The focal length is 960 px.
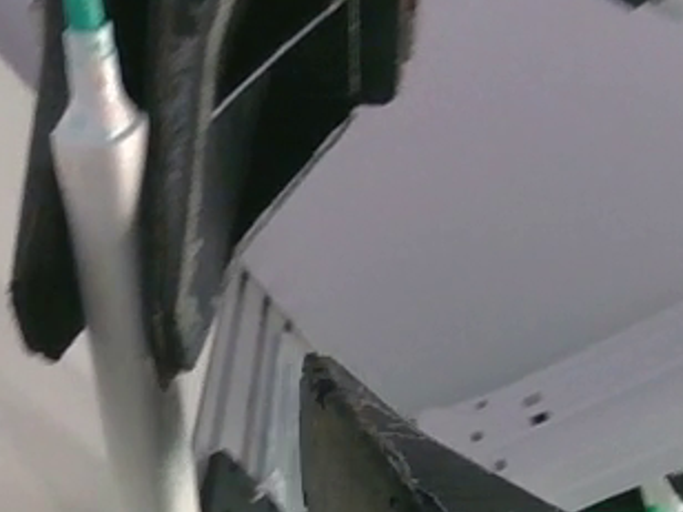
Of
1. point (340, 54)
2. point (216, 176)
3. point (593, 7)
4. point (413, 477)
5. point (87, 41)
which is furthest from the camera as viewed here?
point (593, 7)

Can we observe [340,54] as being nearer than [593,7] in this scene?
Yes

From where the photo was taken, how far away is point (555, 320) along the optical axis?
81.3cm

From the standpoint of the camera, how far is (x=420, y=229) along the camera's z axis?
77.0cm

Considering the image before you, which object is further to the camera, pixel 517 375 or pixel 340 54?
pixel 517 375

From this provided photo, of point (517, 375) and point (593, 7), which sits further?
point (517, 375)

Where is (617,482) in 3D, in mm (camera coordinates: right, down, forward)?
(115, 98, 439)

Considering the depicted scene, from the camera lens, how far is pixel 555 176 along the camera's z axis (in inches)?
29.37

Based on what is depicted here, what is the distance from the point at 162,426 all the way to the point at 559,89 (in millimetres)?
614

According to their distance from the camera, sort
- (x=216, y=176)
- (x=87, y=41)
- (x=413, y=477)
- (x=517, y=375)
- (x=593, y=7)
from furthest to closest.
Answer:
(x=517, y=375) > (x=593, y=7) > (x=216, y=176) > (x=87, y=41) > (x=413, y=477)

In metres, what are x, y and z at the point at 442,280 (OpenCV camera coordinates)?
(0.076, 0.020, 0.794)

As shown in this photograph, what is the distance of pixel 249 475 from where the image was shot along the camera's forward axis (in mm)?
608

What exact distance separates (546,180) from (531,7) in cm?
13.3

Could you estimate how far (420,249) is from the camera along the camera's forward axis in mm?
778

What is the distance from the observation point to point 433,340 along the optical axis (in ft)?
2.704

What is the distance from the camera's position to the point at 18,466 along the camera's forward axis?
17.51 inches

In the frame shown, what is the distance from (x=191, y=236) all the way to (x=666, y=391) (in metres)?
0.340

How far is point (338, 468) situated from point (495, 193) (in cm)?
65.3

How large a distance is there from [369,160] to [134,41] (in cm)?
61.0

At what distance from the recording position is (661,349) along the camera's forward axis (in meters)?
0.434

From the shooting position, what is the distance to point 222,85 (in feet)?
0.488

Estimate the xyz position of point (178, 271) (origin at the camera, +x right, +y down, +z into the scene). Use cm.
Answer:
(-2.2, 0.2, 12.6)

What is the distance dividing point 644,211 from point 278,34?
0.640m
